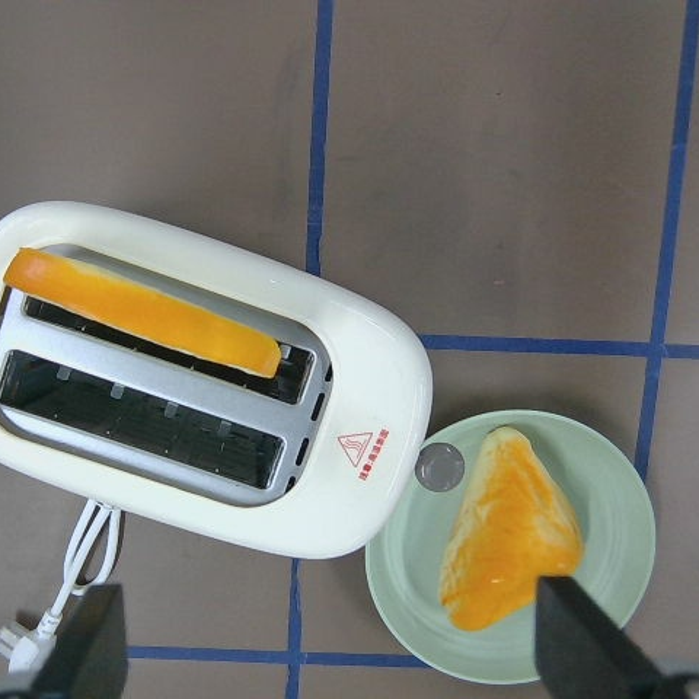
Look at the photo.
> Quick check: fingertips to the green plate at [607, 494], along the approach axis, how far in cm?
The gripper's remaining advance to be level with the green plate is 30.6 cm.
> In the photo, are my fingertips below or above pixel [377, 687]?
In the photo, the fingertips are above pixel [377, 687].
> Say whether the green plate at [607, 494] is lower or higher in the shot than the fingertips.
In the shot, the green plate at [607, 494] appears higher than the fingertips.
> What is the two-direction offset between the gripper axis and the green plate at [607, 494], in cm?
To center the green plate at [607, 494] on the tool axis, the gripper moves 22.0 cm to the right and 7.2 cm down.
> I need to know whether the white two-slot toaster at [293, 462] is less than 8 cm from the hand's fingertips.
No.
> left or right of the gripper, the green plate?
From the hand's current position, the green plate is to the right.
